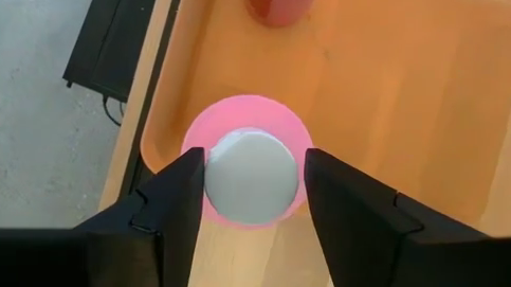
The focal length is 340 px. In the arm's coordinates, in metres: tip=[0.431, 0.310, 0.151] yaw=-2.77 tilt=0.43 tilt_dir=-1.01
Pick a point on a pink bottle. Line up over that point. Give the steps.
Pink bottle: at (249, 173)
Going straight down, the gripper lands at: (253, 162)
Error right in the image ≈ -0.002 m
Error up in the image ≈ -0.002 m
Image right, in the arm's axes = (cos(yaw), sin(yaw)) = (cos(-2.77), sin(-2.77)) = (-0.932, -0.363)
Image up, in the arm's axes = (-sin(yaw), cos(yaw)) = (0.363, -0.932)
Move = error right * image right + error up * image up = -0.002 * (-0.932, -0.363) + (-0.002) * (0.363, -0.932) = (0.001, 0.003) m
Goal = tip + move = (0.431, 0.310) + (0.001, 0.003) = (0.432, 0.313) m
Length of the move = sqrt(0.001^2 + 0.003^2) = 0.003 m
Already lined up (within 0.02 m)? 0.003 < 0.02, so yes
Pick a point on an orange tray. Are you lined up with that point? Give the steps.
Orange tray: at (431, 47)
Going straight down, the gripper lands at: (253, 162)
Error right in the image ≈ 0.133 m
Error up in the image ≈ 0.072 m
Image right, in the arm's axes = (cos(yaw), sin(yaw)) = (cos(-2.77), sin(-2.77)) = (-0.932, -0.363)
Image up, in the arm's axes = (-sin(yaw), cos(yaw)) = (0.363, -0.932)
Move = error right * image right + error up * image up = 0.133 * (-0.932, -0.363) + 0.072 * (0.363, -0.932) = (-0.098, -0.115) m
Goal = tip + move = (0.431, 0.310) + (-0.098, -0.115) = (0.333, 0.195) m
Length of the move = sqrt((-0.098)^2 + (-0.115)^2) = 0.151 m
Lined up (within 0.02 m)? 0.151 >= 0.02, so no
